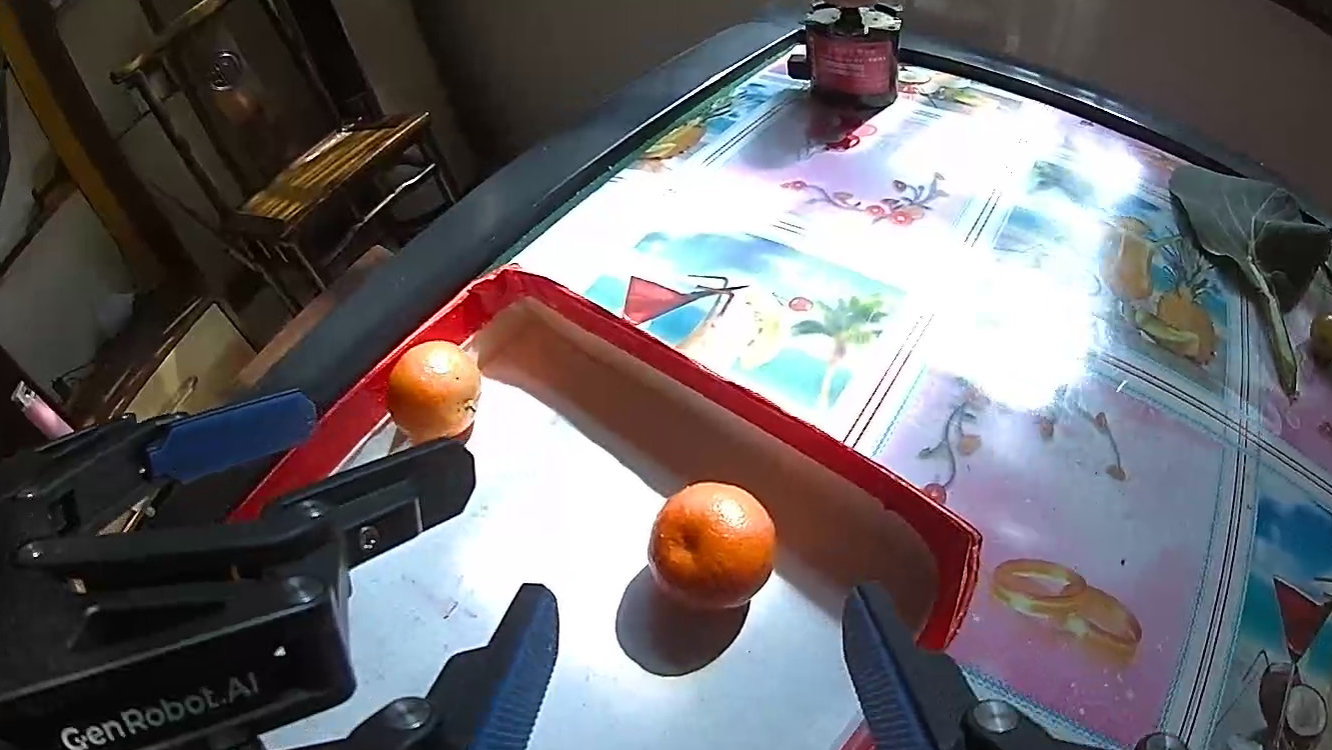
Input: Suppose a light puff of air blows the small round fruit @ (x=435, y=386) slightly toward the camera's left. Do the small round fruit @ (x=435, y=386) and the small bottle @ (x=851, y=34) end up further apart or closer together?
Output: further apart
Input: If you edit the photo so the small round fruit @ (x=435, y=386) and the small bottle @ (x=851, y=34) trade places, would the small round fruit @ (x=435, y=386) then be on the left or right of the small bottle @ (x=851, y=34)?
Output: right
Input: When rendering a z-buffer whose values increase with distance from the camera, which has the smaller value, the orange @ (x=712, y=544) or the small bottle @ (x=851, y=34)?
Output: the orange
